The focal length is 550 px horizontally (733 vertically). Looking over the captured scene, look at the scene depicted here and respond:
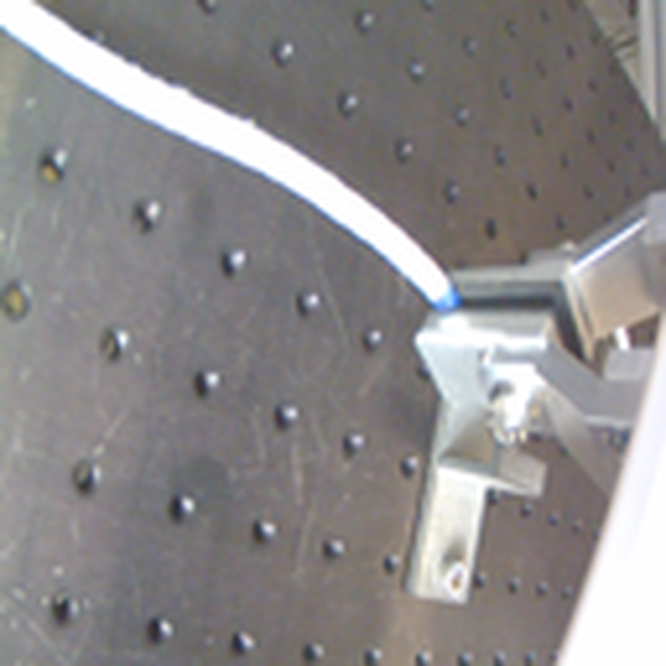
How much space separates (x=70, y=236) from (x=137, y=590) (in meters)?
0.065

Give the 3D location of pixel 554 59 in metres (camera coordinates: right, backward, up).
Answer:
(0.107, -0.238, 0.099)

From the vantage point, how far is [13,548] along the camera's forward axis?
4.24 inches

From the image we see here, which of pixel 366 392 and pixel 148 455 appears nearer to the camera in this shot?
pixel 148 455

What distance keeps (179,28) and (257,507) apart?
97mm

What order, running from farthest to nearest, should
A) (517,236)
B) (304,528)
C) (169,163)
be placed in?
(517,236) → (304,528) → (169,163)

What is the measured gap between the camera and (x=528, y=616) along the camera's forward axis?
221mm

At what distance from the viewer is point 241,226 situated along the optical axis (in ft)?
0.467

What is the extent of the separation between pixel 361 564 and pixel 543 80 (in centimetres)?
17.9

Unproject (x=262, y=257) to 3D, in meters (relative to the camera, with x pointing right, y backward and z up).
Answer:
(-0.018, -0.146, 0.016)

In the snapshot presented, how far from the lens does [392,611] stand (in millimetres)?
173

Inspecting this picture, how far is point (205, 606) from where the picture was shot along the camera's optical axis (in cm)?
13.5

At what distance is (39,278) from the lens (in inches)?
4.42

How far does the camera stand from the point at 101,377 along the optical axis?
0.121m

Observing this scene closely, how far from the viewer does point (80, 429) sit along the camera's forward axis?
0.118m

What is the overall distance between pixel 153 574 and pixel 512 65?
0.199 metres

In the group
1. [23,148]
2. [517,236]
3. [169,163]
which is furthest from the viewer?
[517,236]

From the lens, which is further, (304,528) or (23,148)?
(304,528)

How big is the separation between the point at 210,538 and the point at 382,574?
0.061 meters

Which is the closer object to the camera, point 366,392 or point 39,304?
point 39,304

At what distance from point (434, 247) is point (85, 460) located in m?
0.122

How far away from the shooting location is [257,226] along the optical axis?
145mm

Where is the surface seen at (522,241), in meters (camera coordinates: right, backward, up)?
(0.079, -0.217, 0.029)
